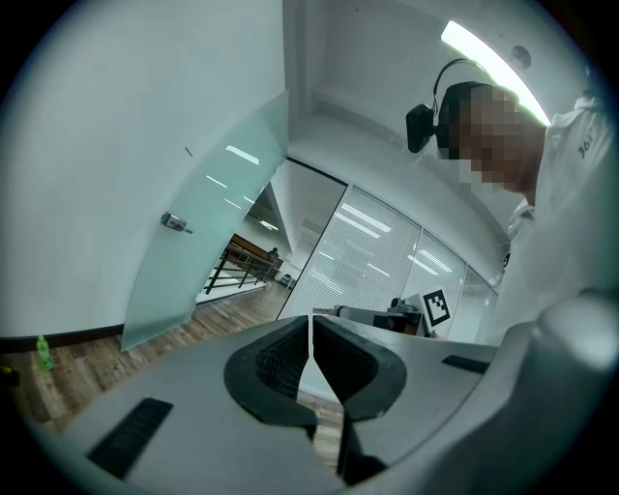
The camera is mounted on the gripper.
How far is point (389,162) from where the picture was taken? No need to be exact. Write numbers in words.
one hundred seventy-eight centimetres

Measure point (358,283) to point (394,190), straight line. No need to be exact. Write numbers in words.
one hundred thirty-one centimetres

Work out how far point (247,229) is from point (391,299). No need to be exact. Write numbers in words.
four hundred one centimetres

